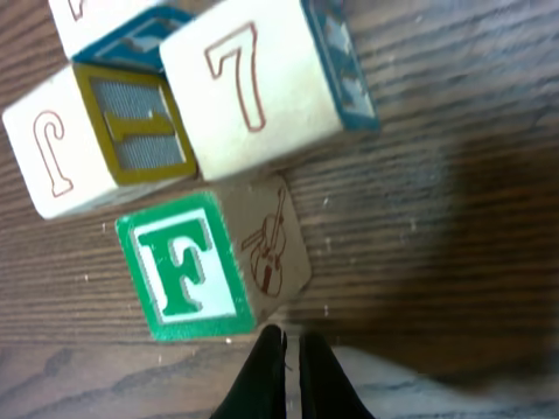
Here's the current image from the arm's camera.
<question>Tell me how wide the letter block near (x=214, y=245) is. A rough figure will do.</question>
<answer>Somewhere near 4 centimeters.</answer>
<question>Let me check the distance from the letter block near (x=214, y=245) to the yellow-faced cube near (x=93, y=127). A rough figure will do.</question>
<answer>4 centimeters or so.</answer>
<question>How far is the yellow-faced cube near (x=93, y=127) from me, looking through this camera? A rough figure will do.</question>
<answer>It's about 8 centimeters away.</answer>
